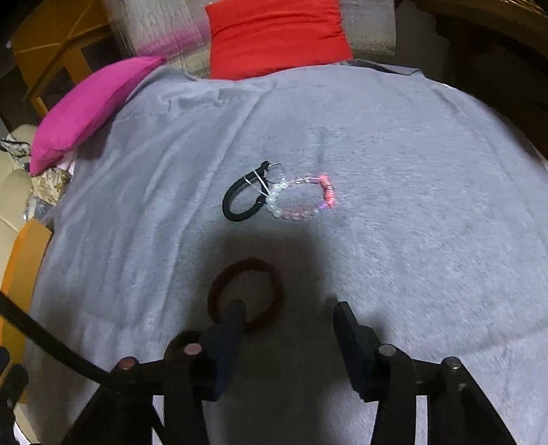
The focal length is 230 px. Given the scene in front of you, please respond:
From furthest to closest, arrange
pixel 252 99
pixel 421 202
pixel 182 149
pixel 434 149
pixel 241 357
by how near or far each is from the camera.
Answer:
pixel 252 99 > pixel 182 149 > pixel 434 149 > pixel 421 202 > pixel 241 357

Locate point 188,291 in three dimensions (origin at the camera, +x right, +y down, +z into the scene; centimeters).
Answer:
(-6.4, 5.0, 15.7)

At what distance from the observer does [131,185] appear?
0.280 m

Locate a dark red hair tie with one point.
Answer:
[272,277]

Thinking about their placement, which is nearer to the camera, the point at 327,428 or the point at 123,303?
the point at 327,428

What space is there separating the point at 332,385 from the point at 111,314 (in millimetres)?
197

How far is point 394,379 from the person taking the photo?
2.07 inches

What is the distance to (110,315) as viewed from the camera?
0.538 feet

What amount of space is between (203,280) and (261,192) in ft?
0.284

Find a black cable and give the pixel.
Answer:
(46, 341)

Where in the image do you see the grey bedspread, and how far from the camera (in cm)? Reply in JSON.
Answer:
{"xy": [396, 191], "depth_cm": 17.0}

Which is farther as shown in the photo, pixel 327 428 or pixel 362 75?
pixel 362 75

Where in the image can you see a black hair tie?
[242,199]

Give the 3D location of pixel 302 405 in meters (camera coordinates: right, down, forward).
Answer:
(0.015, 0.101, 0.098)

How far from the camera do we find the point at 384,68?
1.233 feet

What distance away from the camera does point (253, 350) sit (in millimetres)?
124

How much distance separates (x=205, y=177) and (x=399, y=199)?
7.38 inches

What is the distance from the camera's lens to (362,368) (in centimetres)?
6.5

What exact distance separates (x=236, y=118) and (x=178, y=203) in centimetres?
16.5

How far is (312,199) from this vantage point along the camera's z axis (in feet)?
0.597

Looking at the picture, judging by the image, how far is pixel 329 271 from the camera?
0.471 feet
